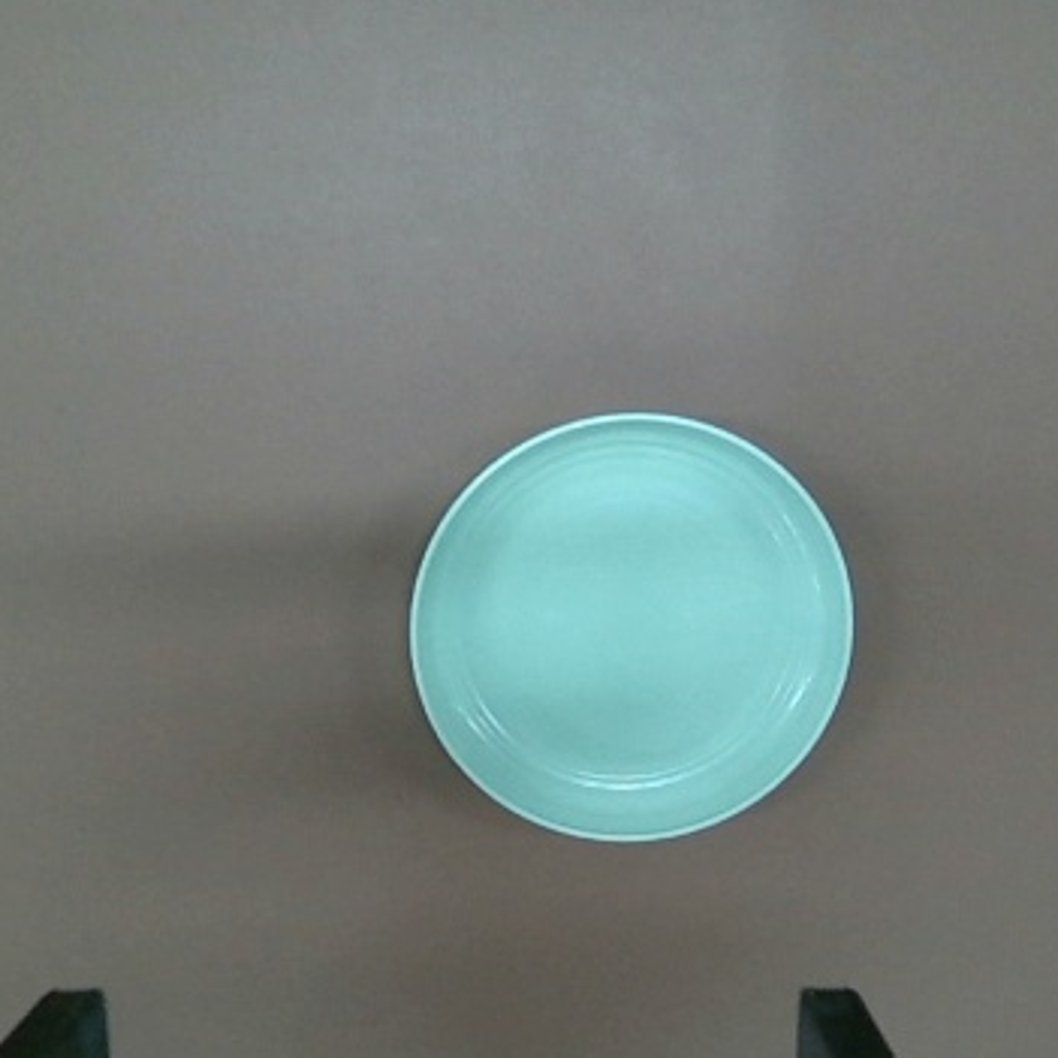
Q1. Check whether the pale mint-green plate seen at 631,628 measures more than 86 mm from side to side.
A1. yep

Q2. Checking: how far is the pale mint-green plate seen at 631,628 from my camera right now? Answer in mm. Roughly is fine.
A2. 538

